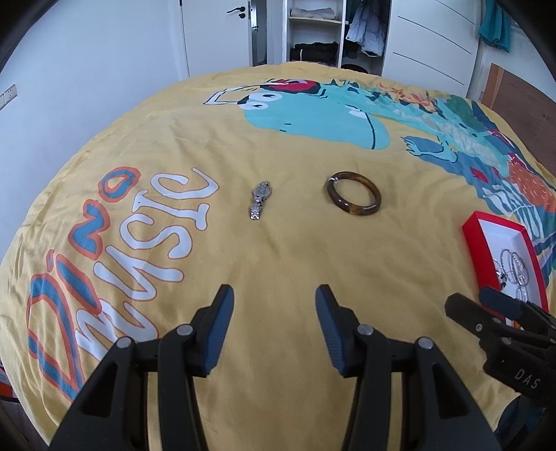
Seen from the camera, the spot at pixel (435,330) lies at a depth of 15.6 centimetres.
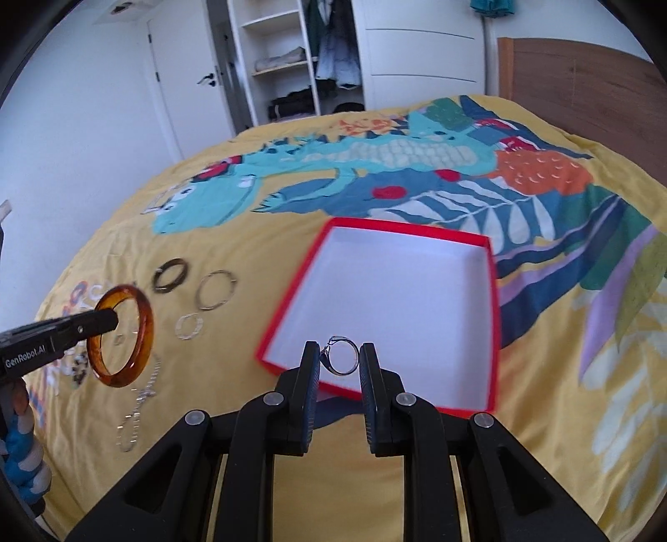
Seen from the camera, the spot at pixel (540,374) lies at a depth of 17.5 centimetres.
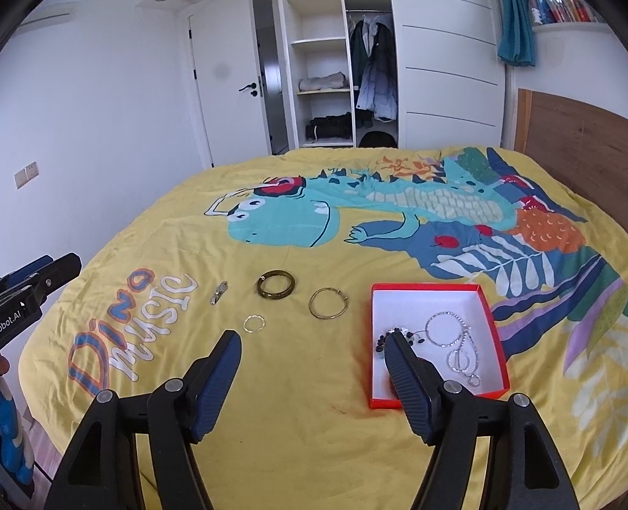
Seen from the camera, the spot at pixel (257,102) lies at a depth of 165.0 centimetres.
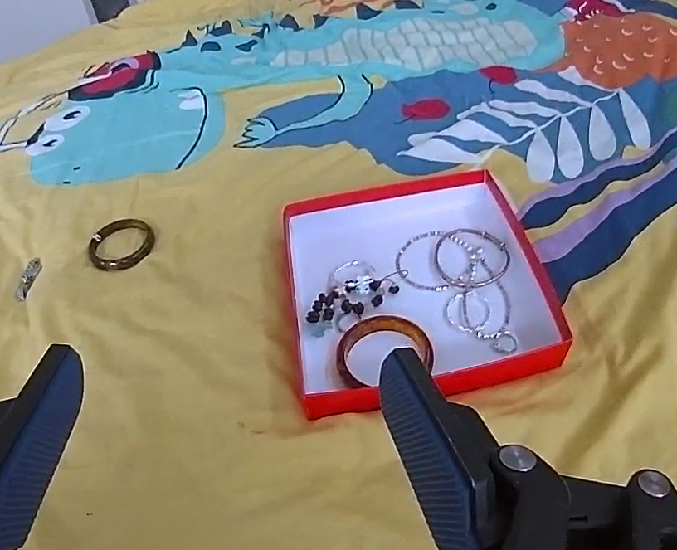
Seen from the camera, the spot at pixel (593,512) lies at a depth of 7.7 centimetres.
